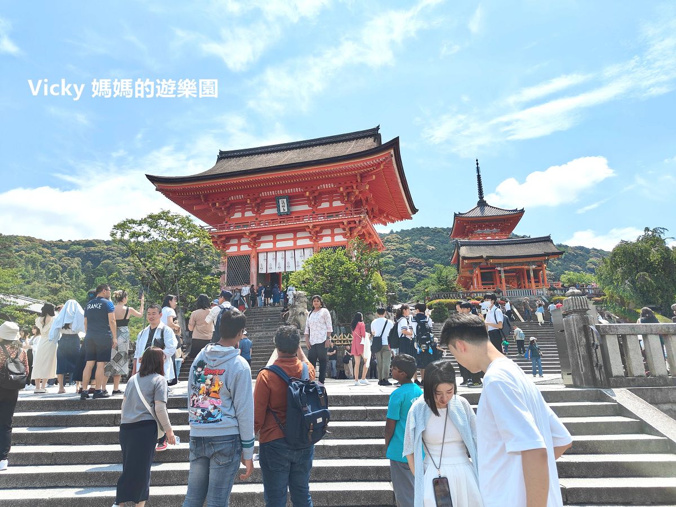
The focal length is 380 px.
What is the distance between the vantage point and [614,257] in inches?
901

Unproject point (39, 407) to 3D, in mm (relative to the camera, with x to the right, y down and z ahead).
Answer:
(-4504, 2322, 5773)

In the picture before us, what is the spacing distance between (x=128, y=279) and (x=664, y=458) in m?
63.4

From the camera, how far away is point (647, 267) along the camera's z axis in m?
21.9

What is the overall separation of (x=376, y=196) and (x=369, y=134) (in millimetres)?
5846

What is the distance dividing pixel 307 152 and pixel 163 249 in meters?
12.8

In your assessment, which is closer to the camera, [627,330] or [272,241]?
[627,330]

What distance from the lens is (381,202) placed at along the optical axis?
24.7 meters

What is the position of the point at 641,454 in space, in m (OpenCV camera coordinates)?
(3.64, 2.41, 4.59)

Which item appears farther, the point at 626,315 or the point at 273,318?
the point at 626,315

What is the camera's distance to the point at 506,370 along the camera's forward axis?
1733 millimetres

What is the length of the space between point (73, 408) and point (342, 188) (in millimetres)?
17050

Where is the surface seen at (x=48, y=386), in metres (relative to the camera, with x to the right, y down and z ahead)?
(-7.00, 3.22, 9.26)

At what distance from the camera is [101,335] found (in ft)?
18.7

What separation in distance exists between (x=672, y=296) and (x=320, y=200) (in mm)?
20066

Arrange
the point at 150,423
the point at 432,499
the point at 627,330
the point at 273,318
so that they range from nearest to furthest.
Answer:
1. the point at 432,499
2. the point at 150,423
3. the point at 627,330
4. the point at 273,318

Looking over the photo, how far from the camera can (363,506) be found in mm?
3996

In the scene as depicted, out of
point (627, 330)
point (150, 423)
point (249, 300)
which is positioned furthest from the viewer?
point (249, 300)

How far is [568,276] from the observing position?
54.0 metres

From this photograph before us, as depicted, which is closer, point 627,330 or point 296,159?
point 627,330

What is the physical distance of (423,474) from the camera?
8.42 ft

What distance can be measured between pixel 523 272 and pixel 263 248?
24766 mm

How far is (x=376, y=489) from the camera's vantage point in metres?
4.06
